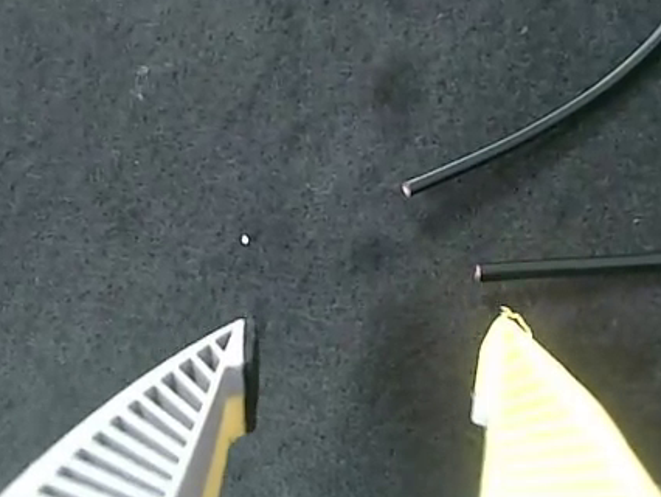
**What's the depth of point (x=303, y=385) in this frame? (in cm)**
I'd say 15.6 centimeters.

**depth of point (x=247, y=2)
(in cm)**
Estimated at 18.3 centimeters.

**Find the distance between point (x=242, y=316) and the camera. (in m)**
Looks like 0.162 meters.

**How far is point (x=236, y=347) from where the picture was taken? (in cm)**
Point (x=236, y=347) sits about 12.1 centimeters away.

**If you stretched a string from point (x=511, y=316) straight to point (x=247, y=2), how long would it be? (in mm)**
~104 millimeters

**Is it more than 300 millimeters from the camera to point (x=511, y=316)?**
no

